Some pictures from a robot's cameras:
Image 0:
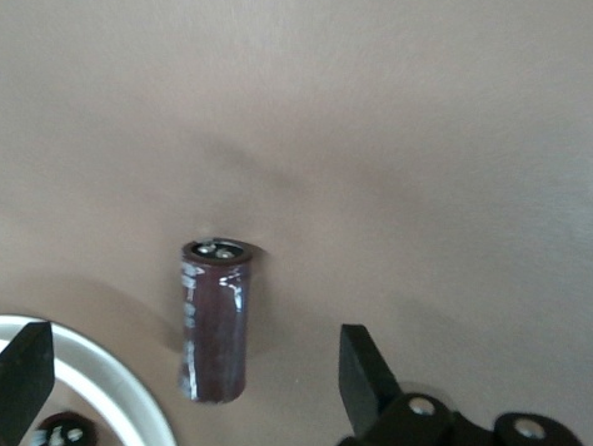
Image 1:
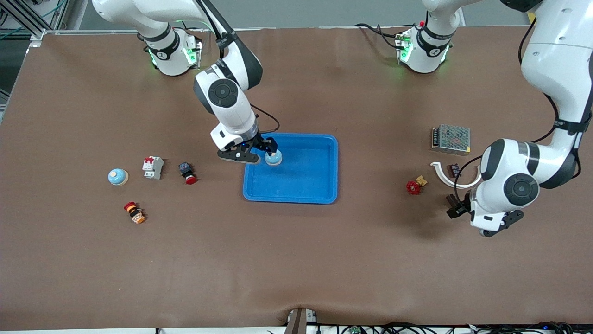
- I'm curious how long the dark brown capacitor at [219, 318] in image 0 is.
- 0.065 meters
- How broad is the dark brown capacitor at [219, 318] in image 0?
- 0.026 meters
